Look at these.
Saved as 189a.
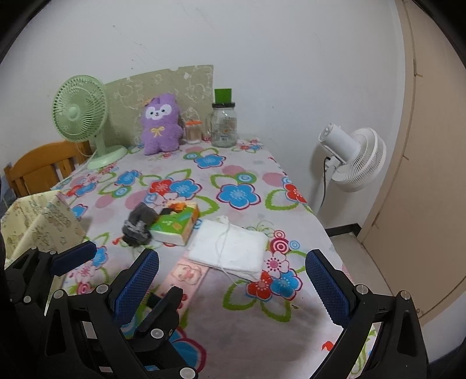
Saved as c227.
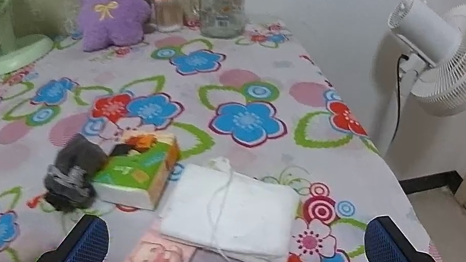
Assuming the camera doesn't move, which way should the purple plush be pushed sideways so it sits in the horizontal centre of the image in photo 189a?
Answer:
right
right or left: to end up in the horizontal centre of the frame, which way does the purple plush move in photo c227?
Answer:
right
